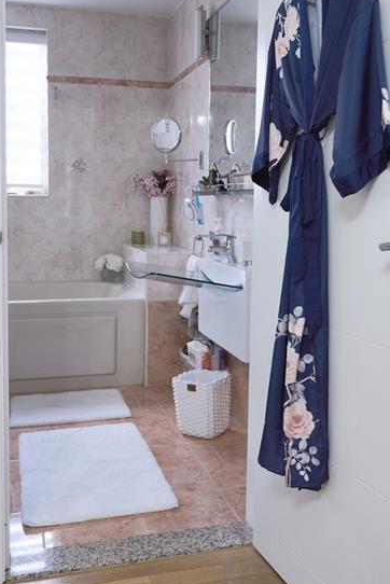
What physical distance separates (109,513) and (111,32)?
3.44 meters

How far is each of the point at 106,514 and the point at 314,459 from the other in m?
0.96

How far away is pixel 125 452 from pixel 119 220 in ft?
7.20

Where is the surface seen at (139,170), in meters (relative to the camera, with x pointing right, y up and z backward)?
(-0.42, 0.92, -4.59)

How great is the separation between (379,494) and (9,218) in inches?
140

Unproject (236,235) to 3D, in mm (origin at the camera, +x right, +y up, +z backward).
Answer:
(213, 292, -3160)

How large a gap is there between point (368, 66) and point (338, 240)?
0.45 metres

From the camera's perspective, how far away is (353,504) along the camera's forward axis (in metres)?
1.58

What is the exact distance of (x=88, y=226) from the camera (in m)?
4.57

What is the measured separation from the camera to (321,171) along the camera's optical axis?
1627 mm

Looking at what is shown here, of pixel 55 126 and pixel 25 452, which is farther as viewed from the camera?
pixel 55 126

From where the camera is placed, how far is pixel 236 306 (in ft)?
8.53

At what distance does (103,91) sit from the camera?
4.43 m

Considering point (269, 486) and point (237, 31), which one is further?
point (237, 31)

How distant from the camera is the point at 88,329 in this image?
12.2 ft

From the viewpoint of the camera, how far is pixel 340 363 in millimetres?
1611

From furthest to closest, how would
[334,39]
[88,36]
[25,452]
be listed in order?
1. [88,36]
2. [25,452]
3. [334,39]

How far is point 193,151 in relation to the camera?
3.87 meters

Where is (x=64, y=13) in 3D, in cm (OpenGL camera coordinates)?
(-95, 202, -430)

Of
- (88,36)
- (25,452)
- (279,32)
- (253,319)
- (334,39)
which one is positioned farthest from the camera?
(88,36)

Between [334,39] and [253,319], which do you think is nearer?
[334,39]

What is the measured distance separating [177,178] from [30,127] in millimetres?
1163

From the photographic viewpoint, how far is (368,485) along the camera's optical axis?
1.52m
